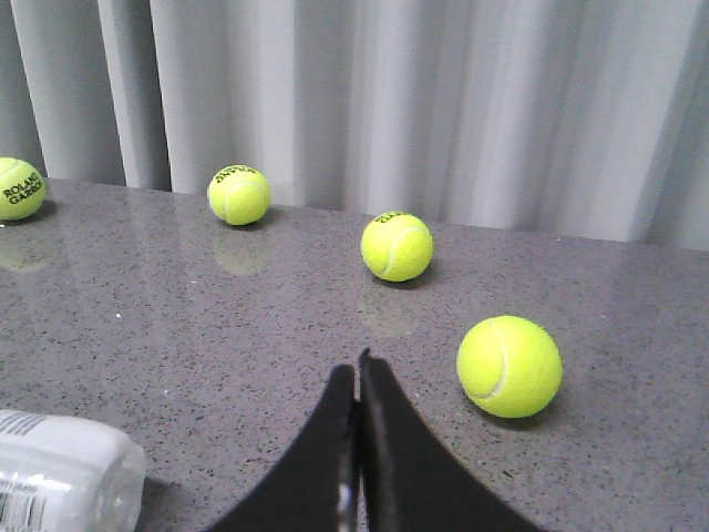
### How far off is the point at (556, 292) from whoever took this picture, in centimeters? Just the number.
52.3

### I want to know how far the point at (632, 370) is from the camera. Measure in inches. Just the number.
16.7

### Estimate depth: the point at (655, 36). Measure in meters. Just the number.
0.546

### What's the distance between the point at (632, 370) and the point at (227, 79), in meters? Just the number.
0.530

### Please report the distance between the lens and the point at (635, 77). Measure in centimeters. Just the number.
57.0

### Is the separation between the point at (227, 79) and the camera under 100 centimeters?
Yes.

